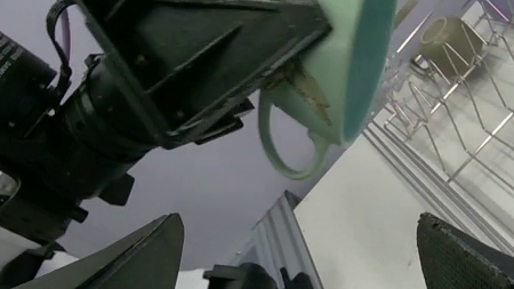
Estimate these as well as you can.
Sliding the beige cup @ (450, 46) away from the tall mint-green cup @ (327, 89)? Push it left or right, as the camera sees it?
Right.
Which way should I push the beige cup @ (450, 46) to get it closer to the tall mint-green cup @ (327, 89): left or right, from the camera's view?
Left.
